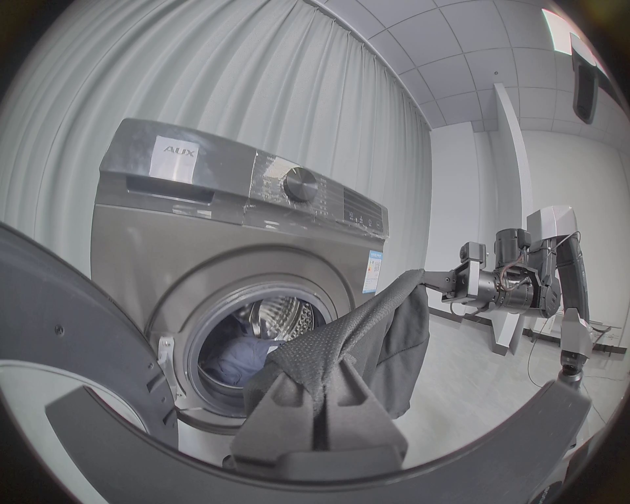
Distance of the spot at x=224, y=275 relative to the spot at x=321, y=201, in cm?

20.9 cm

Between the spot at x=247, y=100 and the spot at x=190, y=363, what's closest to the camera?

the spot at x=190, y=363

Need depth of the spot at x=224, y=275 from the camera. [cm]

23.9 cm

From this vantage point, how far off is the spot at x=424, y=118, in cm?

195.4 cm

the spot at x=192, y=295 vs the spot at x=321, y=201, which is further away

the spot at x=321, y=201

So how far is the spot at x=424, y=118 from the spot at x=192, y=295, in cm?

337.4 cm

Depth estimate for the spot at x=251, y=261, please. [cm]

26.2 cm

